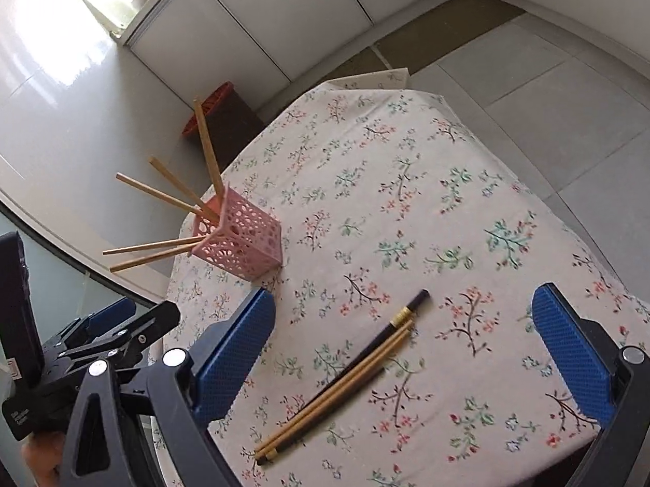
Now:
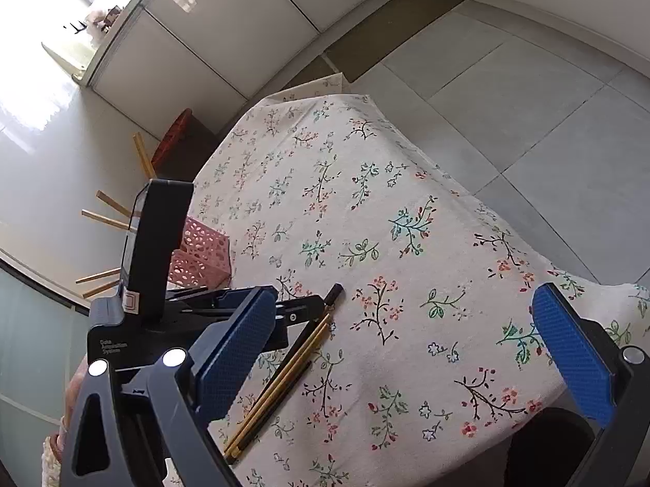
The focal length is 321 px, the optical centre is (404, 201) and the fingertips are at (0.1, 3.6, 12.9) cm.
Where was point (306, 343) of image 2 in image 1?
[380, 348]
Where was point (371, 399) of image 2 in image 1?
[454, 410]
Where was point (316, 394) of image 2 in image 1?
[387, 403]
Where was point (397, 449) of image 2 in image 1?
[476, 460]
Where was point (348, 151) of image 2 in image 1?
[434, 152]
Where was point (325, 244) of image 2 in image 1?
[408, 246]
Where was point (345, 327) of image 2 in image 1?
[429, 335]
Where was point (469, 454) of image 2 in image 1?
[548, 463]
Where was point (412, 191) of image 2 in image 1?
[510, 204]
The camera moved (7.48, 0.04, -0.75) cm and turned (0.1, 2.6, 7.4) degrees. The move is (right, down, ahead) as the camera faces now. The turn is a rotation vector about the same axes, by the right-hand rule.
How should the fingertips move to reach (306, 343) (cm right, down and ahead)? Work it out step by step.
In image 1: (380, 348)
Lens distortion: too large to triangulate
Depth by eye ≈ 26.4 cm
Right of the camera ≈ -9.0 cm
Down from the camera ≈ 13.1 cm
From the fingertips = (right, down, depth) - fingertips = (-9.0, 13.1, 26.4) - (0.1, 3.6, 12.9) = (-9.1, 9.5, 13.5) cm
If I closed now, would that point be between the fingertips? no
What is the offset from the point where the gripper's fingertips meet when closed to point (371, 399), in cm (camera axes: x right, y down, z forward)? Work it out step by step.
In image 1: (454, 410)
Lens distortion: too large to triangulate
Depth by eye ≈ 21.3 cm
Right of the camera ≈ -2.6 cm
Down from the camera ≈ 15.4 cm
From the fingertips = (right, down, depth) - fingertips = (-2.6, 15.4, 21.3) - (0.1, 3.6, 12.9) = (-2.7, 11.8, 8.4) cm
If I closed now, would that point be between the fingertips? no
